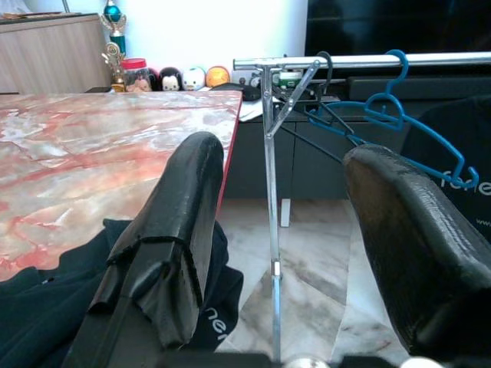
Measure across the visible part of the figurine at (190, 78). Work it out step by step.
Actual size ≈ 9.2 cm
Edges: (182, 78), (205, 78)
Apparent size = 205 - 182 = 23 px
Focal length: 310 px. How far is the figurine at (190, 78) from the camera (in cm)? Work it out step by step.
Distance from the camera = focal length × actual size / apparent size = 310 × 9.2 / 23 = 124.0 cm
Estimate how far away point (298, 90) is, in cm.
58.6
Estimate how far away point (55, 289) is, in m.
0.223
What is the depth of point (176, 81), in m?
1.297
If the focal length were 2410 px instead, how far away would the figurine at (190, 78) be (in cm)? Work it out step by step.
Distance from the camera = focal length × actual size / apparent size = 2410 × 9.2 / 23 = 964.0 cm
